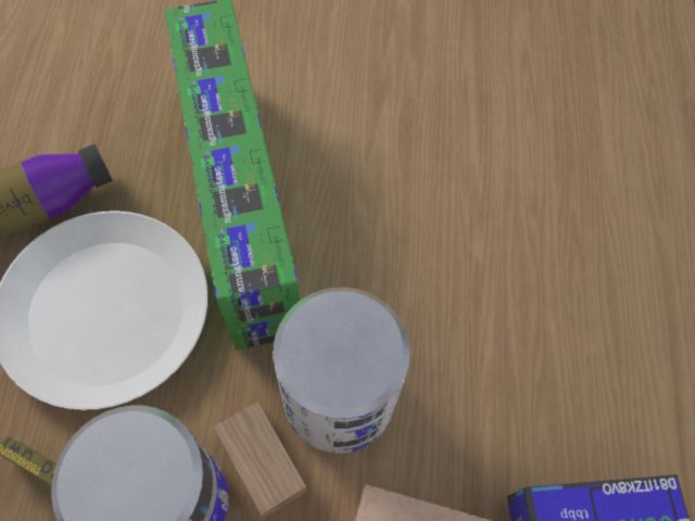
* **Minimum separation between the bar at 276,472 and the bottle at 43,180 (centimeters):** 19.7 centimeters
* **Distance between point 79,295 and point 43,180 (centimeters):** 8.4 centimeters
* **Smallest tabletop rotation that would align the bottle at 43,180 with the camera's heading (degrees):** 58 degrees
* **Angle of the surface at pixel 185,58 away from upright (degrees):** 90 degrees
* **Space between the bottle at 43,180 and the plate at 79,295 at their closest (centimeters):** 0.9 centimeters
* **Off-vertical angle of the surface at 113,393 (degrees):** 54 degrees
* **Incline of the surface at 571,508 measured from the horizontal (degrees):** 0 degrees
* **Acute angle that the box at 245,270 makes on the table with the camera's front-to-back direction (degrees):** 17 degrees
